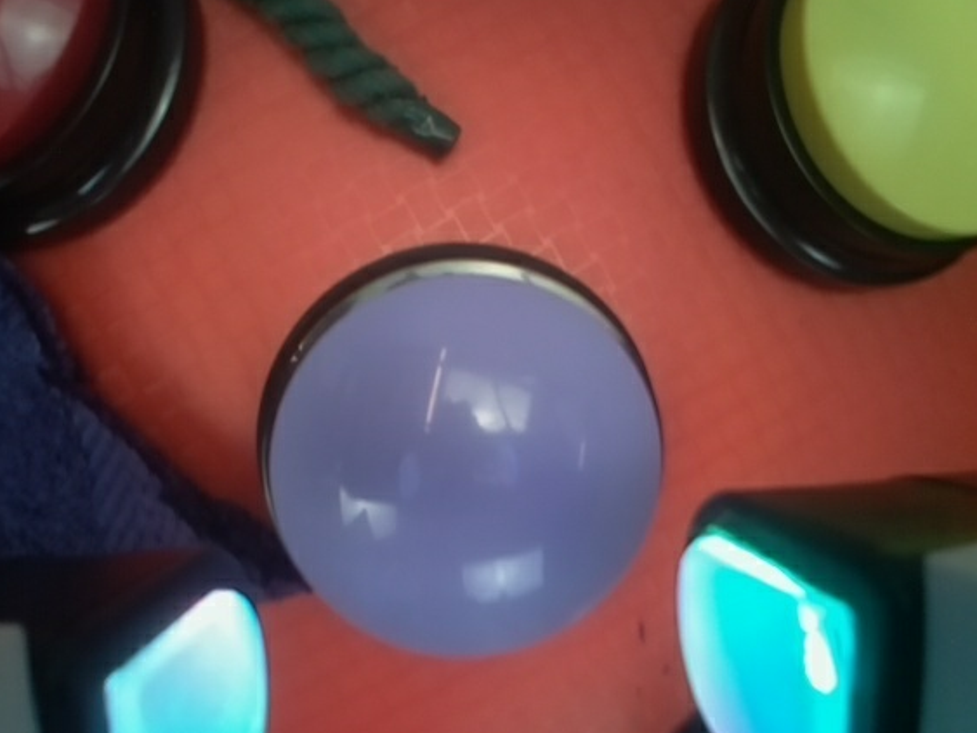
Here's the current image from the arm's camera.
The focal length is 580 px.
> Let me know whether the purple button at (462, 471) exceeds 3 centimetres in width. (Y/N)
Y
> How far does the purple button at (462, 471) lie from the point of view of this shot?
9.9 centimetres
